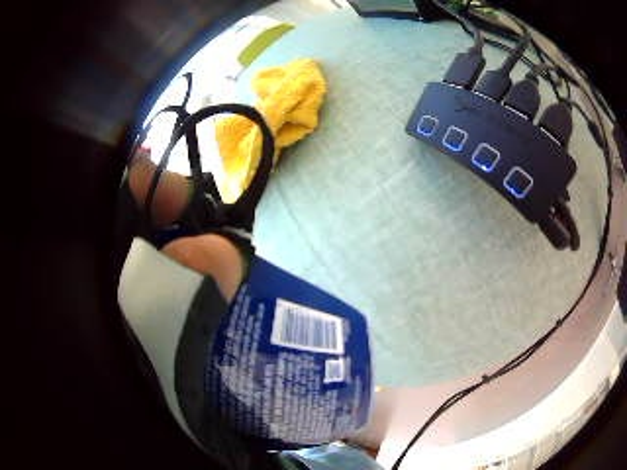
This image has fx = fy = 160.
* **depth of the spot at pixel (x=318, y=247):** 14.7 centimeters
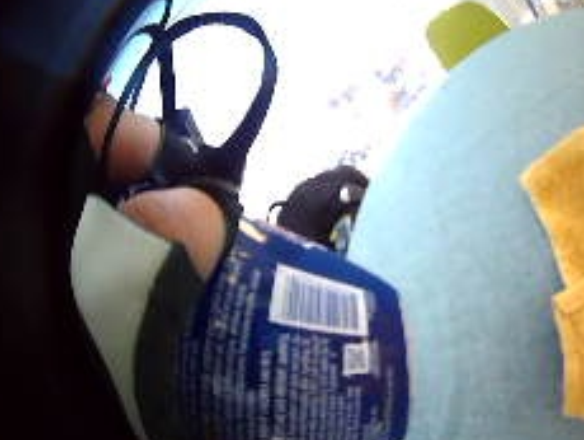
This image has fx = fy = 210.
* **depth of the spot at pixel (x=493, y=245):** 12.4 centimeters
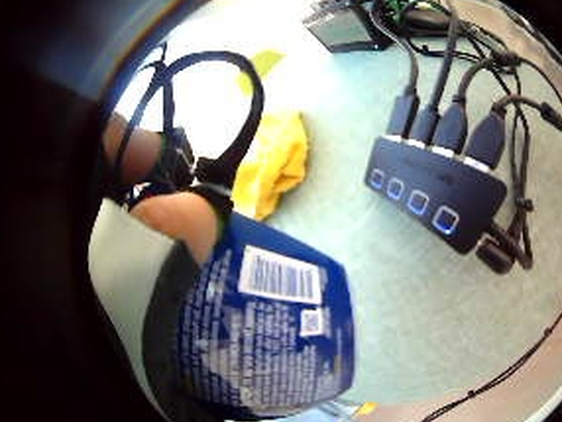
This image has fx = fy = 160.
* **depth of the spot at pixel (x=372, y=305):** 10.3 centimeters
